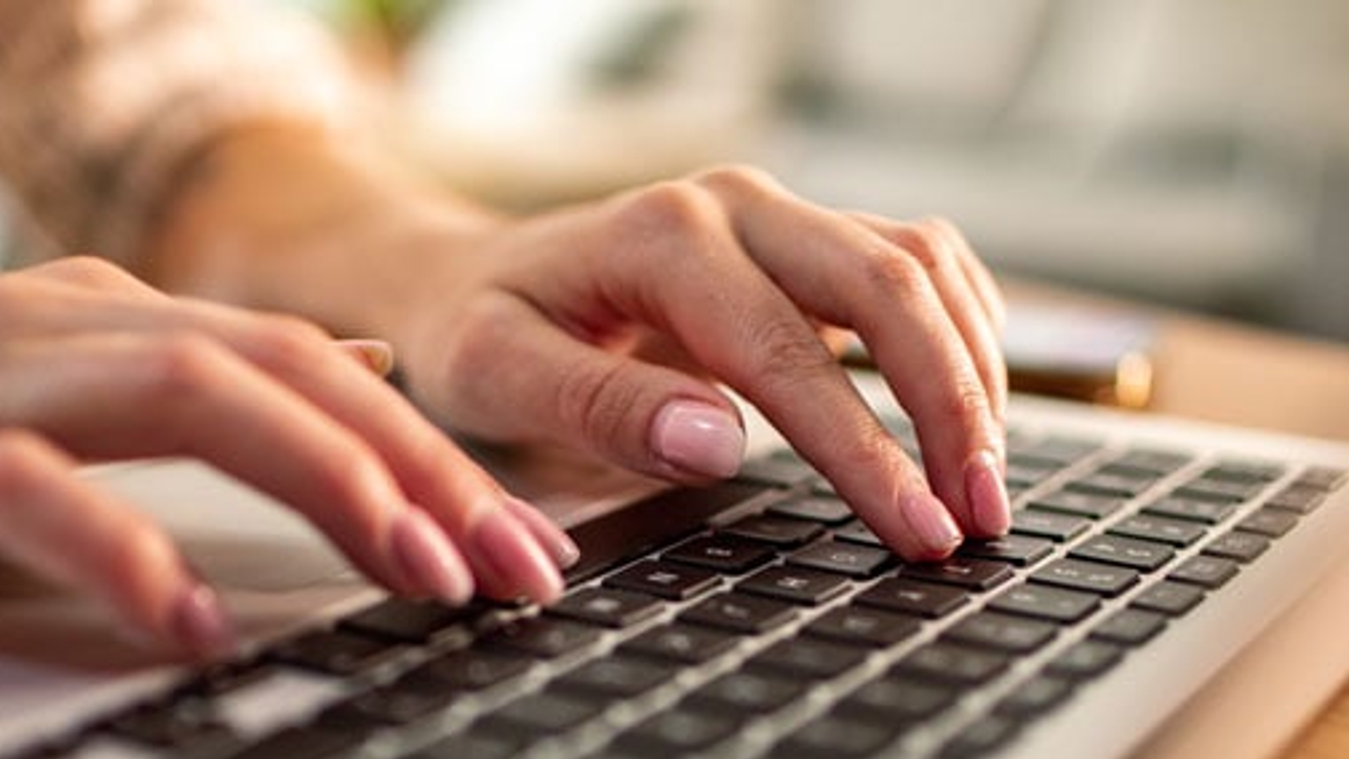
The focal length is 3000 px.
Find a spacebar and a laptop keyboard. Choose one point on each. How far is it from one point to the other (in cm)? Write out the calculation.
Spacebar: pixel (655, 522), depth ≈ 53.3 cm
Laptop keyboard: pixel (703, 690), depth ≈ 42.5 cm
Offset across the image ≈ 2.5 cm
Depth offset = 53.3 - 42.5 = 10.8 cm
Distance = √(offset across the image² + depth offset²) = √(2.5² + 10.8²) = 11.1 cm
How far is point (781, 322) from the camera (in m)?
0.566
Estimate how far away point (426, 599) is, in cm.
46.2
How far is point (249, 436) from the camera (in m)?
0.460
